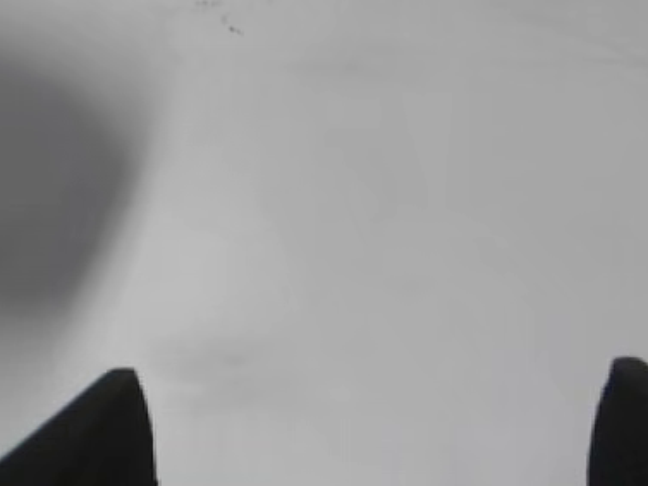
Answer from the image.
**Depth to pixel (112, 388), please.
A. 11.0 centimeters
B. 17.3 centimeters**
A.

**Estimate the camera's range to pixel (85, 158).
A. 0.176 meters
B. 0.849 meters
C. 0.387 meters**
C.

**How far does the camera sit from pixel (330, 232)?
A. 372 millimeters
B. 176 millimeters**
A.

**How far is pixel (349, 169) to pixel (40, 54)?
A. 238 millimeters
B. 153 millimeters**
B.

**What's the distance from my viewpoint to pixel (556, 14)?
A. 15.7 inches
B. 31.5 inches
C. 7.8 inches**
A.

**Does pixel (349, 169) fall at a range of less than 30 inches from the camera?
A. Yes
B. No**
A.

